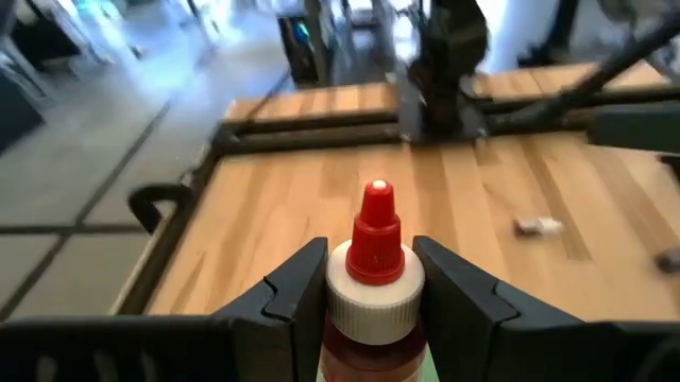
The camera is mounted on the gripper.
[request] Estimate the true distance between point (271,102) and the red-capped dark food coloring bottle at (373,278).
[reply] 25.2 inches
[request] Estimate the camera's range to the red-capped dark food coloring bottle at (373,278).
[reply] 3.4 inches
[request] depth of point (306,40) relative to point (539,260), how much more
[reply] 73.4 inches
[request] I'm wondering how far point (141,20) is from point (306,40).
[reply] 118.2 inches
